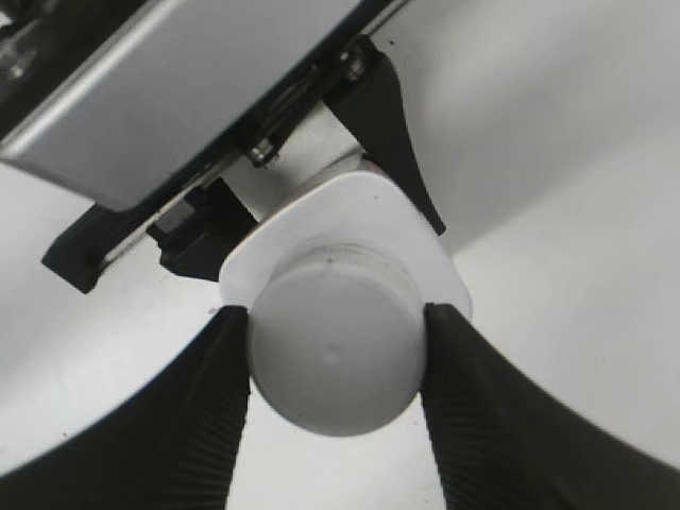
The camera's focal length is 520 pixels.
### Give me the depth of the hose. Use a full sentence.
The camera can't see the hose from here.

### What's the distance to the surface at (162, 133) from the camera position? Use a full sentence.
From the lens, the surface at (162, 133) is about 8.2cm away.

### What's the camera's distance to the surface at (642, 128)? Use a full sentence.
From the look of it, the surface at (642, 128) is 20.4cm from the camera.

